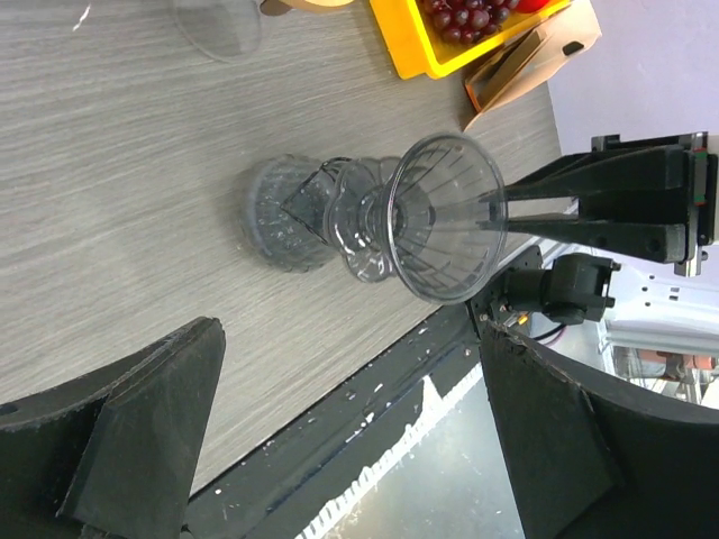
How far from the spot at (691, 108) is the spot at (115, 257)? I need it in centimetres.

About 79.0 cm

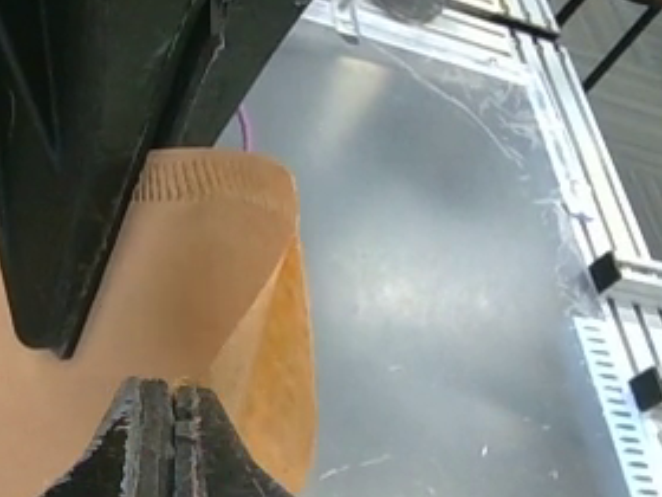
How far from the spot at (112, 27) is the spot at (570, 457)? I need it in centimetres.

About 64.0 cm

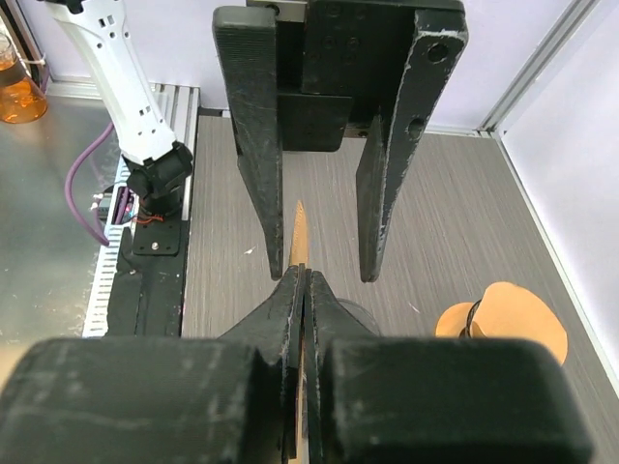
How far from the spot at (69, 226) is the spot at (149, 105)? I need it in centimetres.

About 26.4 cm

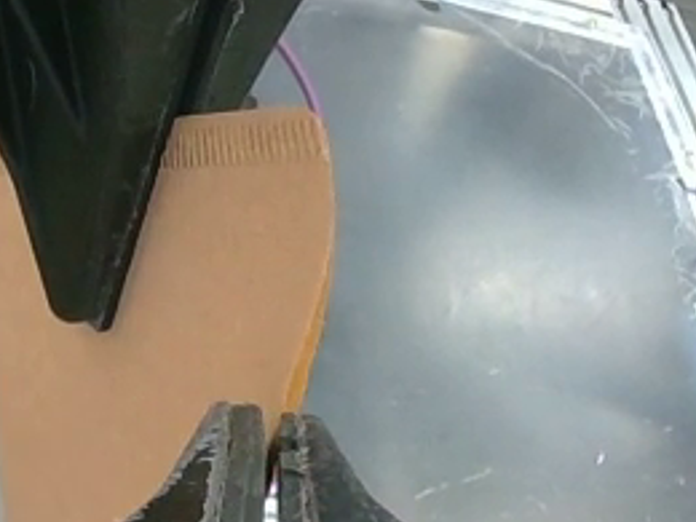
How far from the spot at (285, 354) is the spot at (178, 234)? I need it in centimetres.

About 3.0 cm

